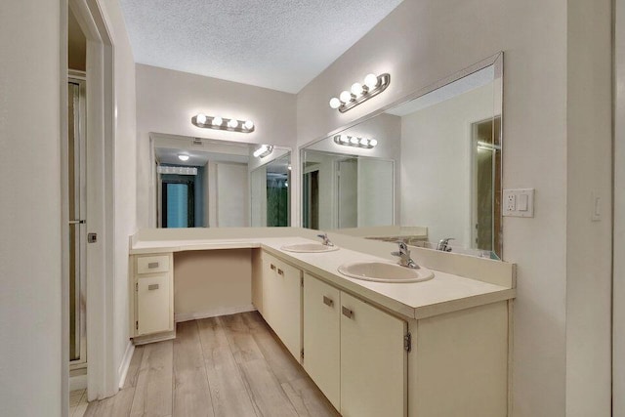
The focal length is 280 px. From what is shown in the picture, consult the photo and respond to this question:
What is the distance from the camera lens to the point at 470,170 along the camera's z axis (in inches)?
53.3

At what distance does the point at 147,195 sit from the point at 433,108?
7.97 feet

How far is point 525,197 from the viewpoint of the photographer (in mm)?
1124

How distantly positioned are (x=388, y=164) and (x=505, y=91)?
77cm

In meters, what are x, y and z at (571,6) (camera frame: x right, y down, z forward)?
(0.92, -0.72, 1.01)

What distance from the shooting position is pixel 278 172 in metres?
3.14

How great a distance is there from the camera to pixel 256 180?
304 centimetres

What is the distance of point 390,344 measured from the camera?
1.06 metres

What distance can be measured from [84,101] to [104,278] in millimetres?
1117

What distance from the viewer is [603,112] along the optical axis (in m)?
1.14

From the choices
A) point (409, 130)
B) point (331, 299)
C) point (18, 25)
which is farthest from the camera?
point (409, 130)

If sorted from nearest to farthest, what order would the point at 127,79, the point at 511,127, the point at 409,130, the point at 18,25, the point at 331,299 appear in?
the point at 18,25, the point at 511,127, the point at 331,299, the point at 409,130, the point at 127,79

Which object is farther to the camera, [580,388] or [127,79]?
[127,79]

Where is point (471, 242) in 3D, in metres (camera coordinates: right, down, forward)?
(0.75, 0.16, 1.34)

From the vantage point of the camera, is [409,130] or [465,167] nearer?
[465,167]

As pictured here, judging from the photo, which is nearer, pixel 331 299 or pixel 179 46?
pixel 331 299

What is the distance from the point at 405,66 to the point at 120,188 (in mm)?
1942

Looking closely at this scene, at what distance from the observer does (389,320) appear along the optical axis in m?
1.06

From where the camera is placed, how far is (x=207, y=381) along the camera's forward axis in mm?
1793

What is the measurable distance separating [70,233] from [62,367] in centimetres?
117

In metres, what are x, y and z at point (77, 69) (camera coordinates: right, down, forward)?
(-1.62, -0.96, 1.96)

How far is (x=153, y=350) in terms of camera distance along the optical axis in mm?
2186

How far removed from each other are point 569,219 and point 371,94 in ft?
4.54
